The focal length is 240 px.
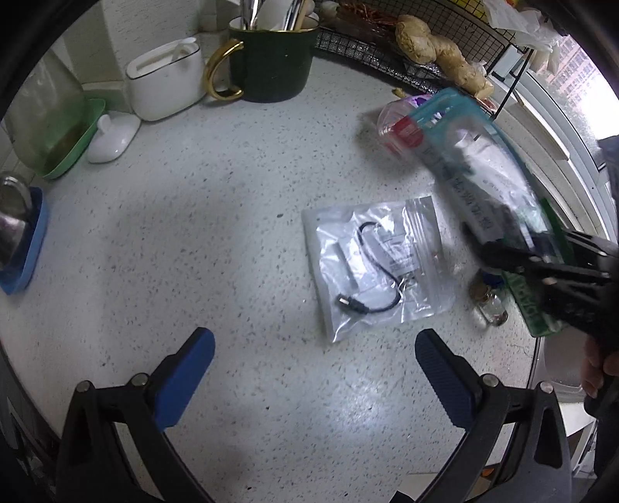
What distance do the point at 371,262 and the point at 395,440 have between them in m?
0.156

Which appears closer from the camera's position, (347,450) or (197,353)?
(197,353)

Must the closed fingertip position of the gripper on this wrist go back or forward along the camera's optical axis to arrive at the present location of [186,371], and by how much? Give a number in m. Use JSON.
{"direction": "back", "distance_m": 0.056}

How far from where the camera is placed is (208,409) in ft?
0.441

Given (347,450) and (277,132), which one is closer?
(347,450)

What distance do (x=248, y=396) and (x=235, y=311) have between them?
6.3 centimetres

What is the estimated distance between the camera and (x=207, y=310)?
6.16 inches

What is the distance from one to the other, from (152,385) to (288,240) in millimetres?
141

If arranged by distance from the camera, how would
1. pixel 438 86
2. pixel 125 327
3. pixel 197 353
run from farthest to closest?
pixel 438 86 > pixel 125 327 > pixel 197 353

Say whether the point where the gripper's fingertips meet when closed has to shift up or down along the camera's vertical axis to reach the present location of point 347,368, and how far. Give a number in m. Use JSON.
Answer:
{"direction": "down", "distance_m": 0.046}

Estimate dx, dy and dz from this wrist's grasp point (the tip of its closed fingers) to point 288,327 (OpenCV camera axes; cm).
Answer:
(-1.6, 1.3, 3.3)

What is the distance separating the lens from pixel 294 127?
219 millimetres

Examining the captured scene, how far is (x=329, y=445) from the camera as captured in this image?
13.9 cm

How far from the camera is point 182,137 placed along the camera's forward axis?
7.71 inches

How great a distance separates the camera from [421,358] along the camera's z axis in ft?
0.310

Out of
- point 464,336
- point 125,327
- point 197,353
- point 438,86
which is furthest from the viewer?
point 438,86

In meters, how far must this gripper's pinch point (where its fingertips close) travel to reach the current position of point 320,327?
0.040

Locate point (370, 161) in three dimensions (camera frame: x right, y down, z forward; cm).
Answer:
(6.0, -10.0, 22.1)

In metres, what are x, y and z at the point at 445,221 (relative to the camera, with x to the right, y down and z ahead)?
(0.139, -0.039, 0.216)

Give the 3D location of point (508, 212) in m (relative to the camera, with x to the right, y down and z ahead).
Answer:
(0.122, -0.029, 0.107)

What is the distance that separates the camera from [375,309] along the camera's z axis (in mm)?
176

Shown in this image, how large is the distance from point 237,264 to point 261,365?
0.250 ft

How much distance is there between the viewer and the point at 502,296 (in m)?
0.198

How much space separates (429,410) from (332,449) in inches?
3.56

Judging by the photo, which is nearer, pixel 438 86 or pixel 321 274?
pixel 321 274

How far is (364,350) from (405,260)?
0.084 m

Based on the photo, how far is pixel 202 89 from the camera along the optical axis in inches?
7.66
